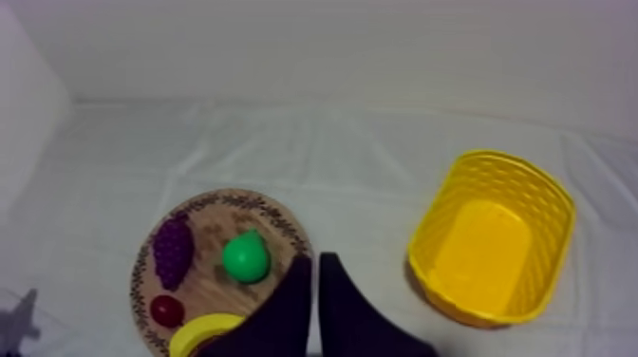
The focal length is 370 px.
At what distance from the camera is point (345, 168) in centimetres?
59.1

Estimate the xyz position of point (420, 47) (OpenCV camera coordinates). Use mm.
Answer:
(141, -207, 540)

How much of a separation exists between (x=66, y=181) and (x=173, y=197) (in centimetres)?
32.5

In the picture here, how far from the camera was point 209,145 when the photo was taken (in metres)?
0.659

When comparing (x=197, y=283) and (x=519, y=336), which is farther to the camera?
(x=197, y=283)

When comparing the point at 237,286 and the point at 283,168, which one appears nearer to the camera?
the point at 237,286

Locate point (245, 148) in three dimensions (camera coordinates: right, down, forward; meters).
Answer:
(-0.149, -0.056, 0.643)

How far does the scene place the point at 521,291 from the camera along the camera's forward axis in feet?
1.409

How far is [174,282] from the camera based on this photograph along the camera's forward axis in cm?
49.9

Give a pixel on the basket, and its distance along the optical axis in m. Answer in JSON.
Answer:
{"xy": [494, 155], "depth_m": 0.448}

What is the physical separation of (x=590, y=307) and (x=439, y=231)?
10.31 inches

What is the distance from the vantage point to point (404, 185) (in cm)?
56.0

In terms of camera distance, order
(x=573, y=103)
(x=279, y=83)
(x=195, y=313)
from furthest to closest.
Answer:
(x=279, y=83) > (x=573, y=103) > (x=195, y=313)

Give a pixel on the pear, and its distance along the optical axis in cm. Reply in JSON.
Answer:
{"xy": [245, 257], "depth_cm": 47.7}

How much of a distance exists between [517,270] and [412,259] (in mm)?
190

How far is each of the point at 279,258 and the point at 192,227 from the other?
0.165m

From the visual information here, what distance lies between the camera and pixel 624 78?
454mm

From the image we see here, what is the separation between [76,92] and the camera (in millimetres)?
815

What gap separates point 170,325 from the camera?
0.467 meters
